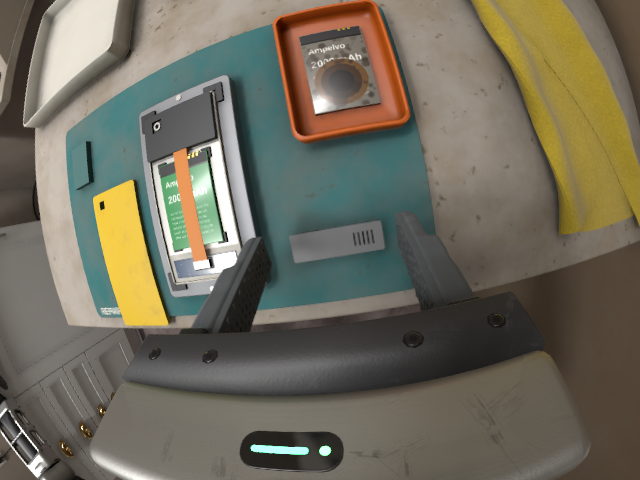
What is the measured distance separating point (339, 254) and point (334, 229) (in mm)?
17

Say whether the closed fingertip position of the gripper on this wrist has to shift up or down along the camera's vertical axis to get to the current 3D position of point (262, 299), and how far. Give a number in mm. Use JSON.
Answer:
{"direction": "down", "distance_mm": 45}

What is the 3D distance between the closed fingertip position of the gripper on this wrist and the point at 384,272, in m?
0.057

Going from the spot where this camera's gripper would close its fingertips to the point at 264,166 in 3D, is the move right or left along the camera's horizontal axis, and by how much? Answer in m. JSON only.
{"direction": "left", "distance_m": 0.045}

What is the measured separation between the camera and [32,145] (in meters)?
0.613

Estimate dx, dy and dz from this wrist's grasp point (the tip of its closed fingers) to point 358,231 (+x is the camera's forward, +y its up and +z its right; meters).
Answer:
(0.027, 0.006, 0.020)

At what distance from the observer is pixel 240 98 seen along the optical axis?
17.8 centimetres

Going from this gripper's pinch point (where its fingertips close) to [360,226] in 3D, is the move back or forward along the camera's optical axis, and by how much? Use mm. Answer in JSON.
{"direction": "forward", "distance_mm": 26}

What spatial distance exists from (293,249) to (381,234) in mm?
60

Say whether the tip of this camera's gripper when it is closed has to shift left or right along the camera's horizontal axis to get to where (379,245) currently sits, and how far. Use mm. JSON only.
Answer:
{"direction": "right", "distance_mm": 34}

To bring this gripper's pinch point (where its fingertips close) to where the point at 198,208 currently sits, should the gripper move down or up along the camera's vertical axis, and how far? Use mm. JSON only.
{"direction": "up", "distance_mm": 22}

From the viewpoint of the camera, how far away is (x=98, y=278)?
0.737 feet

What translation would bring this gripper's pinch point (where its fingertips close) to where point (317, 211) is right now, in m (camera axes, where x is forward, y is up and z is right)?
(0.033, 0.019, -0.007)

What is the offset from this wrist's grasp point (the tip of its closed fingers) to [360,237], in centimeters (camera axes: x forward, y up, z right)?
(2.7, 0.2, 2.1)

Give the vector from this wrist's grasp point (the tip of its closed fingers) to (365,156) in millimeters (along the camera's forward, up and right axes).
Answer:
(23, 56, 25)

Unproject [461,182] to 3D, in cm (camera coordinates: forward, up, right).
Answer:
(17.4, 4.1, 10.0)

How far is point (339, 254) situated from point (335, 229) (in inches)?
0.67

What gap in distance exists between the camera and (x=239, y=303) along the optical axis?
4.33 inches

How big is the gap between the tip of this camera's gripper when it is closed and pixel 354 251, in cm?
3.5

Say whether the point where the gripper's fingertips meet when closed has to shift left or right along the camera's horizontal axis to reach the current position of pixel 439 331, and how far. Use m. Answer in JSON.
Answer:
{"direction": "right", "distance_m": 0.021}
